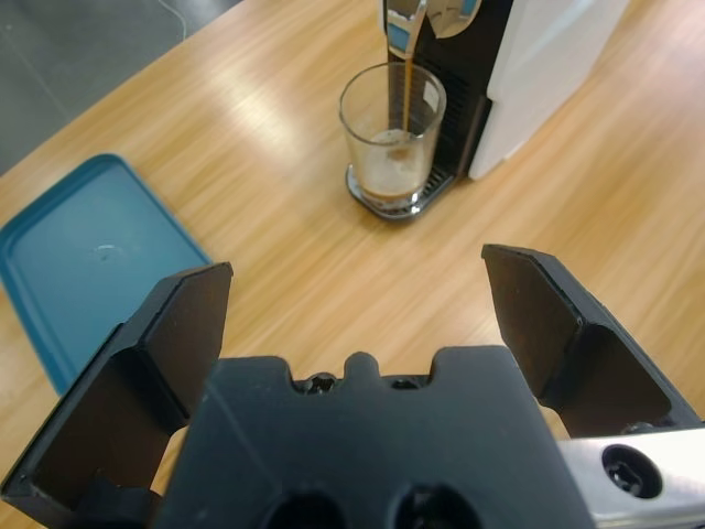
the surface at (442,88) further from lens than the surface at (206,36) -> No
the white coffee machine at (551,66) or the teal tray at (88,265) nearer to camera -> white coffee machine
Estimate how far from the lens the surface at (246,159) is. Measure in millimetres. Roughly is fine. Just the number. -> 351
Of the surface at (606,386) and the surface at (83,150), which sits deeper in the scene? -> surface at (83,150)
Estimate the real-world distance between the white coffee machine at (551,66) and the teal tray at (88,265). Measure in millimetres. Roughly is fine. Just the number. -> 440
